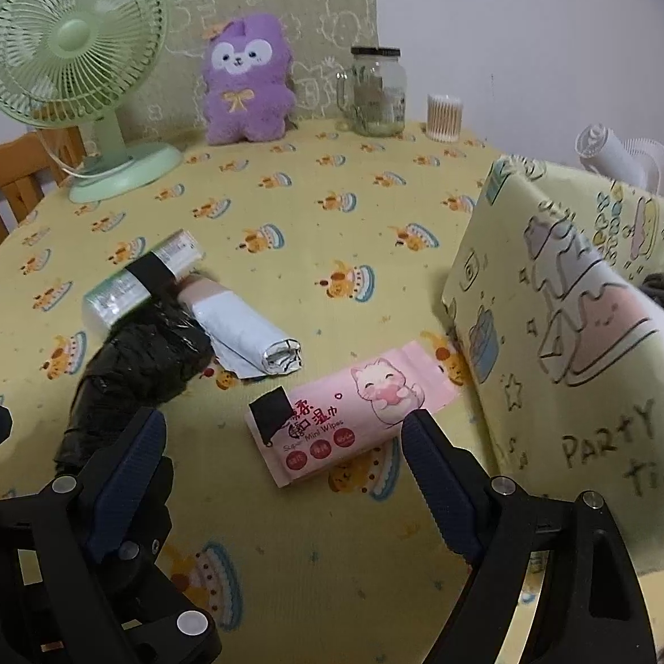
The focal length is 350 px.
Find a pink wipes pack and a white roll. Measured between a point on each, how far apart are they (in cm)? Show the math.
Pink wipes pack: at (348, 423), depth ≈ 14.2 cm
White roll: at (252, 332), depth ≈ 16.9 cm
Difference in the image plane ≈ 5.7 cm
Depth difference = 16.9 − 14.2 = 2.7 cm
Straight-line distance = √(difference in the image plane² + depth difference²) = √(5.7² + 2.7²) = 6.3 cm
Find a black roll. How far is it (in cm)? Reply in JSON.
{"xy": [138, 366], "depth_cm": 14.9}
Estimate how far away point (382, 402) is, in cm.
14.8
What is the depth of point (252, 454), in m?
0.15
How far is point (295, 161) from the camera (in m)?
0.39
